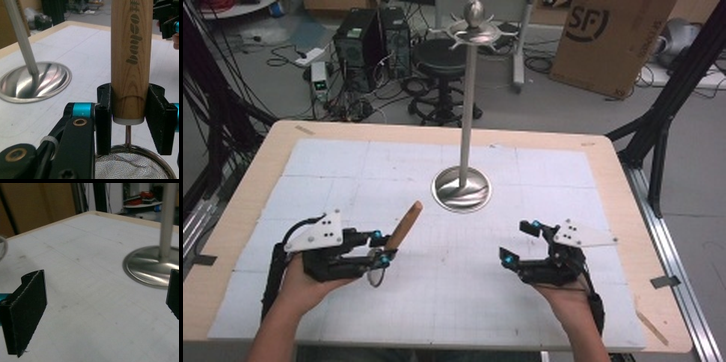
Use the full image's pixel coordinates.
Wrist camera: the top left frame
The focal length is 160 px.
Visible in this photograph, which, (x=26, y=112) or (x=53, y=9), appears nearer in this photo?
(x=26, y=112)

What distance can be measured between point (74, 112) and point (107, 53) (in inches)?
15.48

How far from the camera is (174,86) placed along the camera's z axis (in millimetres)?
321

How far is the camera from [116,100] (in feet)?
0.28

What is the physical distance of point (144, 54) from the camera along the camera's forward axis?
7.9cm

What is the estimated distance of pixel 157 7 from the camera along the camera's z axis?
0.29 metres

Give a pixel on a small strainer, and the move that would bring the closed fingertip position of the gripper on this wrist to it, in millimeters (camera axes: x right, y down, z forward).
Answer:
(130, 56), offset (-6, -24, -32)

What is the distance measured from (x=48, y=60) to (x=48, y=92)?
5.47 inches

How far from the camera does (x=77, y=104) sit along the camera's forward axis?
8.1 centimetres

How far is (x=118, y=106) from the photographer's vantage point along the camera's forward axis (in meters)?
0.09

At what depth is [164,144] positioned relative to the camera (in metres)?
0.07

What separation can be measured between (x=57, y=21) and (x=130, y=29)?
1462 mm

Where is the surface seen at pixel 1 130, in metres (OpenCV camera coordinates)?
(-0.130, 0.061, 0.265)

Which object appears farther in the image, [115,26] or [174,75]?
[174,75]

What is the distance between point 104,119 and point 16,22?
280 millimetres

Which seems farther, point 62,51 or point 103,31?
point 103,31

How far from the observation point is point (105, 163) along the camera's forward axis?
95 mm

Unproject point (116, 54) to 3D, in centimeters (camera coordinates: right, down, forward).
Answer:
(1.4, -1.8, 8.2)
